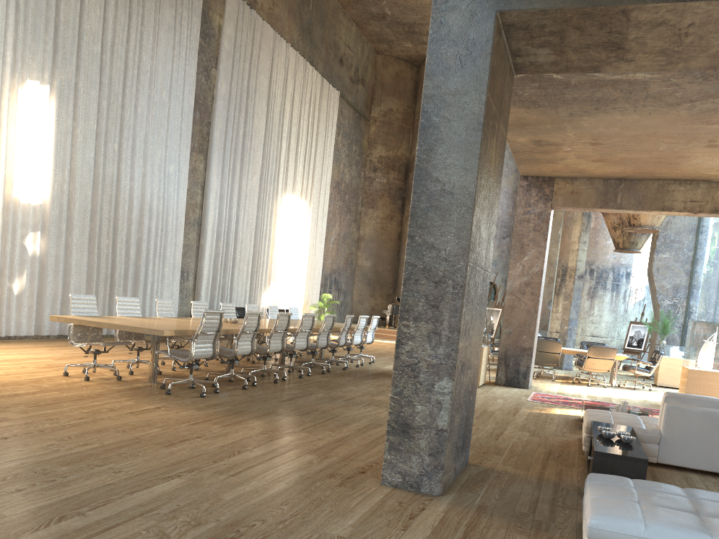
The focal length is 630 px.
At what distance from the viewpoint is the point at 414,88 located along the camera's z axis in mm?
28650

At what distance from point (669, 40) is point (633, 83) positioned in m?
2.59

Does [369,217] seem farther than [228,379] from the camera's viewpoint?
Yes

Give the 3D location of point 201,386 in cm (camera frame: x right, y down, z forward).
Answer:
(-183, 135, 725)

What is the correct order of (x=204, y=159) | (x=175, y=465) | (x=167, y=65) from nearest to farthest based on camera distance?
1. (x=175, y=465)
2. (x=167, y=65)
3. (x=204, y=159)

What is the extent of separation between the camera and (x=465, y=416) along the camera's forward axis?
4.88 metres

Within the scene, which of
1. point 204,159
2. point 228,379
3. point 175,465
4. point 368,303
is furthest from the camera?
point 368,303

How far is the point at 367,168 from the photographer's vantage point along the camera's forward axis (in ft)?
90.5

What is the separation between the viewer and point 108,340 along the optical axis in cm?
1270

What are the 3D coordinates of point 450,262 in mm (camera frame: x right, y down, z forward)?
(617, -45, 4370)

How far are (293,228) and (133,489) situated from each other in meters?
17.5

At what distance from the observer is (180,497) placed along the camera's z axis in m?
3.69

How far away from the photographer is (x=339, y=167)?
81.4 ft

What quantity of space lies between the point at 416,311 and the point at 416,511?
1.35 metres

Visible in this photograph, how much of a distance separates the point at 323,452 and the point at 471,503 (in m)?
1.48

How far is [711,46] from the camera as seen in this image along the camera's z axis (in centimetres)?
459

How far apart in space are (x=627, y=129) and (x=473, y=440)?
4.78 metres

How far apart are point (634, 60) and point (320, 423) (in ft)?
13.7

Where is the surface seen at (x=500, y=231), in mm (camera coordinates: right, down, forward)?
(5685, -1503, 26032)

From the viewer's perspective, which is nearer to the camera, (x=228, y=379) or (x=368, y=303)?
(x=228, y=379)

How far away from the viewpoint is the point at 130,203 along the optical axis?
13600 mm

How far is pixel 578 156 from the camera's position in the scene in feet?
33.2

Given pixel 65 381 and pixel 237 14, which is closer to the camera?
pixel 65 381
